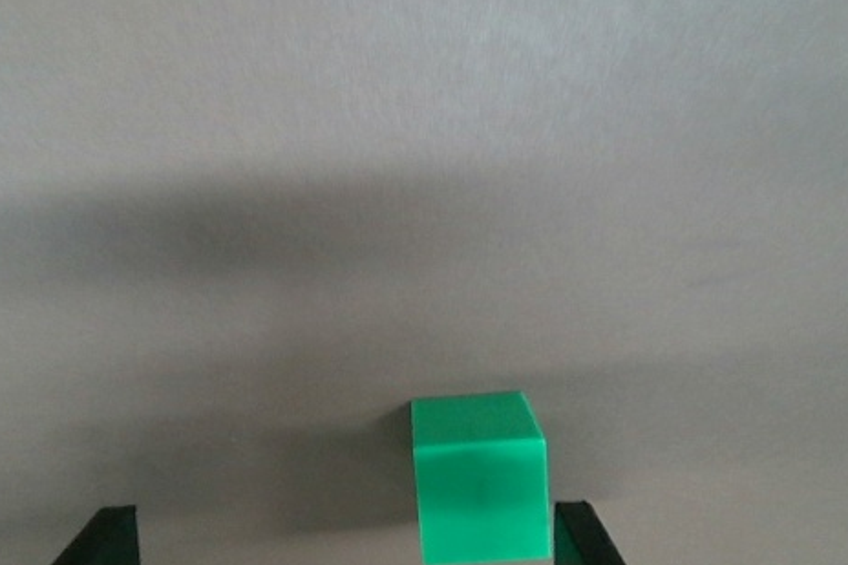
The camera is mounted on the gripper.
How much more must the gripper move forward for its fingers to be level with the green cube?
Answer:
Approximately 2.1 centimetres.
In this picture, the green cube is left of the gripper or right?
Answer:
Right.
